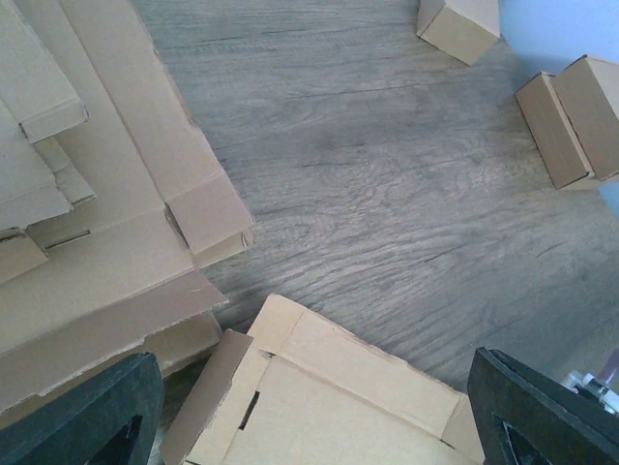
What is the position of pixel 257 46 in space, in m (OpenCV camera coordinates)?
(-0.066, -0.225, 0.448)

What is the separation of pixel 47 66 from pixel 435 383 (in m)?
0.424

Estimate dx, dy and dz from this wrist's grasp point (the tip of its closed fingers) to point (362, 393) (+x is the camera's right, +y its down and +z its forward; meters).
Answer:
(0.043, 0.108, 0.246)

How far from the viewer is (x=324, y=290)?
36.5 centimetres

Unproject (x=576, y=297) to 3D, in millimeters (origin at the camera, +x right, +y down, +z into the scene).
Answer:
(357, 84, 508)

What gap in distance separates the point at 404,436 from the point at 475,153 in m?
0.385

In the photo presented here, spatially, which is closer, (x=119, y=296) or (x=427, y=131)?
(x=119, y=296)

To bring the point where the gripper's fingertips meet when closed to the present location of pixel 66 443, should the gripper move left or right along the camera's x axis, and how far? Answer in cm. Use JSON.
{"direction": "left", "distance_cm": 4.0}

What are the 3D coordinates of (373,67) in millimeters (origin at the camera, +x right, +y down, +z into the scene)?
(83, -231, 517)

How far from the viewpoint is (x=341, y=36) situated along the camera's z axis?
515 millimetres

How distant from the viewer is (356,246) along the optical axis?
1.305 feet

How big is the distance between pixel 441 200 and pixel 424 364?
0.204 m

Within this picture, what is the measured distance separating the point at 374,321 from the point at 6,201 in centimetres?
31.8

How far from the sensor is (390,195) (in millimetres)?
443

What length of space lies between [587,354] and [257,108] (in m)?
0.505

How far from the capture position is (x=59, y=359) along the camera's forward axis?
223 millimetres

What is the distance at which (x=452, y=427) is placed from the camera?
0.359 meters

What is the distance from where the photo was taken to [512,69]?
2.185 feet

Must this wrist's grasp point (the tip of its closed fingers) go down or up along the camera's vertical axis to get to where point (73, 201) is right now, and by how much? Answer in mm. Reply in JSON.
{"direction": "up", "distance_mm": 59}

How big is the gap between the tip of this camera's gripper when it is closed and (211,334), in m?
0.198

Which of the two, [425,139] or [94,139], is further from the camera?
[425,139]

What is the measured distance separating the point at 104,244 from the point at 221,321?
0.110m

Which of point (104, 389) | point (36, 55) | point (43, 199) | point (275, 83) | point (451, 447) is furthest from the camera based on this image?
point (275, 83)

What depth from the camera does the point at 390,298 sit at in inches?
15.38

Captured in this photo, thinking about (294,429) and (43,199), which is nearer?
(43,199)

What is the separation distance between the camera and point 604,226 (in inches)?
23.53

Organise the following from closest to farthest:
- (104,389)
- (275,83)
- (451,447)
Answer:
(104,389) < (451,447) < (275,83)
